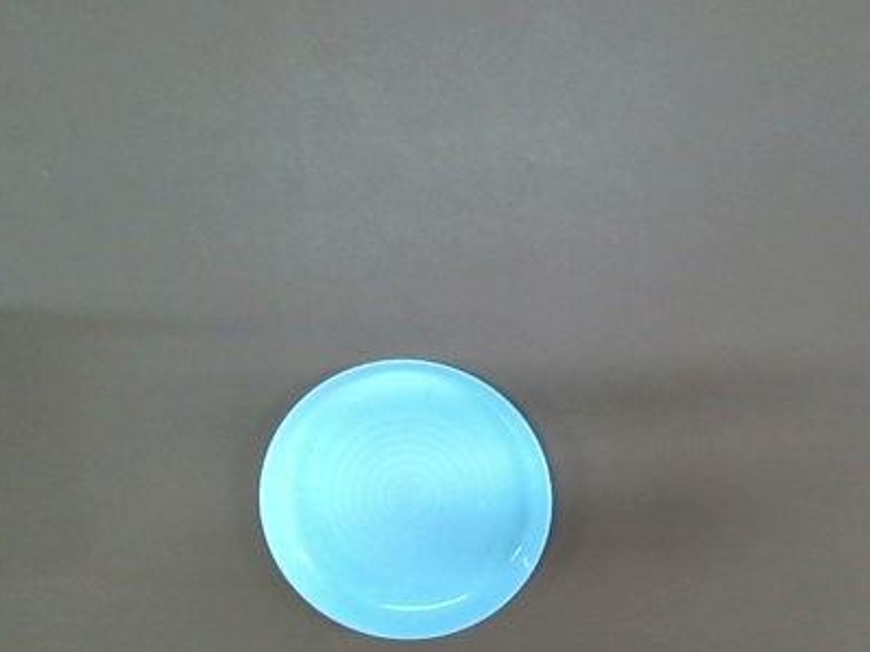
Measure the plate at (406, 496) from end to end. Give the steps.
Real size ≈ 18.7 cm
Endpoints: (260, 499), (550, 499)
Apparent size = 550 − 260 = 290 px
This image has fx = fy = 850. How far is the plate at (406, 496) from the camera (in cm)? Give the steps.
Distance = focal length × real size ÷ apparent size = 850 × 18.7 ÷ 290 = 54.8 cm
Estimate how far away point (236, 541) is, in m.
0.56
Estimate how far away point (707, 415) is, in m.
0.55
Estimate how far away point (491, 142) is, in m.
0.51
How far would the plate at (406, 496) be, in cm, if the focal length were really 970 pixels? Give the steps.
Distance = focal length × real size ÷ apparent size = 970 × 18.7 ÷ 290 = 62.5 cm
